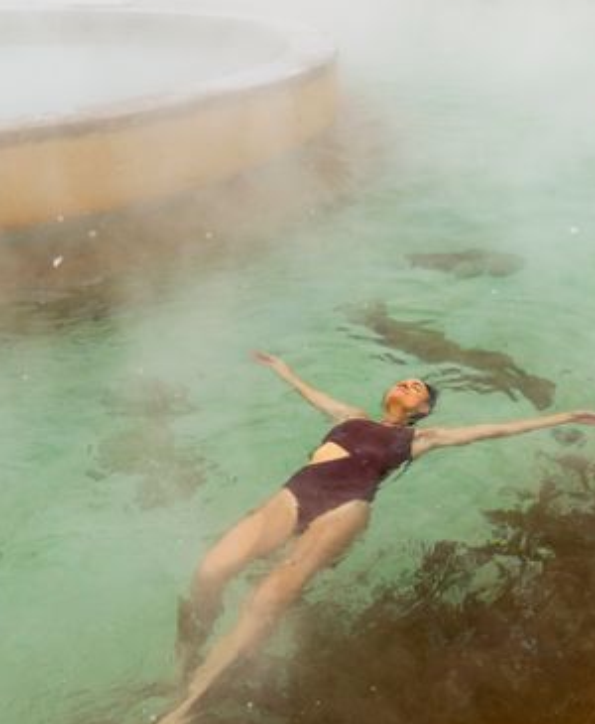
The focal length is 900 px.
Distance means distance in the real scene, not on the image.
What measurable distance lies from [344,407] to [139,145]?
119 inches

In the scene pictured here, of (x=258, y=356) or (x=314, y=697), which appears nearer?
(x=314, y=697)

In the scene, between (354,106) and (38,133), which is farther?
(354,106)

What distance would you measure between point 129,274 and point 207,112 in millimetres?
1480

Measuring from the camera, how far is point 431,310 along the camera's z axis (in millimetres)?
5977

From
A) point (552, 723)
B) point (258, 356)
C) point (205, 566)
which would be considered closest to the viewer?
point (552, 723)

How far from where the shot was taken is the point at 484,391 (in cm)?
502

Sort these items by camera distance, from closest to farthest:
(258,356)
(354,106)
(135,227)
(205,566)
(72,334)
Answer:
(205,566) → (258,356) → (72,334) → (135,227) → (354,106)

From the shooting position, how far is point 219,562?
11.5 ft

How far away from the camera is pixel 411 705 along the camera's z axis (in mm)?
3002

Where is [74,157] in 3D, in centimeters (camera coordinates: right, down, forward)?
(-160, -147, 626)

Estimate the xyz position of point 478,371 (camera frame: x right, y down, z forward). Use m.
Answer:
(1.01, 0.04, 5.23)

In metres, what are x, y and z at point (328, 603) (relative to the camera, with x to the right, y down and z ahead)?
(0.10, 0.89, 3.46)

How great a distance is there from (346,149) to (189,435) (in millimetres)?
4787

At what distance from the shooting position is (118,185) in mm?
6583

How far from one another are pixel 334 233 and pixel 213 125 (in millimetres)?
1262

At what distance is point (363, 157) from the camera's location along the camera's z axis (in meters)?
8.58

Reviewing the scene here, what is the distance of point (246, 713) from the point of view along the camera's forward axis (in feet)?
9.78

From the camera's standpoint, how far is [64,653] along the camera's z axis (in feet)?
11.0

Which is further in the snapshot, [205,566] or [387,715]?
[205,566]

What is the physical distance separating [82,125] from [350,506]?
3.80m

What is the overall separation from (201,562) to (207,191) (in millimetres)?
4113

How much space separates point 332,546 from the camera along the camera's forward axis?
357 cm
